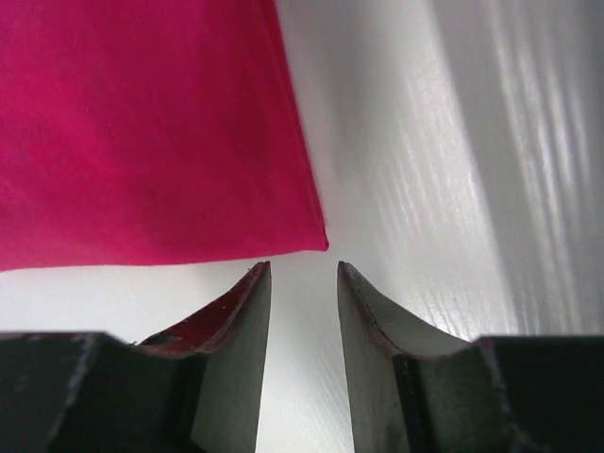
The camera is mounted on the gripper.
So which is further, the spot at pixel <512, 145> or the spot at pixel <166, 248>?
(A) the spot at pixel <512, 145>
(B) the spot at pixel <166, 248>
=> (B) the spot at pixel <166, 248>
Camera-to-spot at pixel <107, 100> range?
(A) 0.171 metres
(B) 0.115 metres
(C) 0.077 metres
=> (A) 0.171 metres
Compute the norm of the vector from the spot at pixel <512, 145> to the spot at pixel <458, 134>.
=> 0.021 metres
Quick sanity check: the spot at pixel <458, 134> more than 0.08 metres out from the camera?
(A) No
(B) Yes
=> (B) Yes
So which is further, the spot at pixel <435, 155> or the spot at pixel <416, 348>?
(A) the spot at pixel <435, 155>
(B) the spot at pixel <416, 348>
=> (A) the spot at pixel <435, 155>
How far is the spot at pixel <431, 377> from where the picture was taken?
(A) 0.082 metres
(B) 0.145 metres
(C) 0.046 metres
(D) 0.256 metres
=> (C) 0.046 metres
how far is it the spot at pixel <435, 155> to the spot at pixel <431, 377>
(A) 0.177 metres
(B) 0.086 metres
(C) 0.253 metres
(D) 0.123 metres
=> (D) 0.123 metres
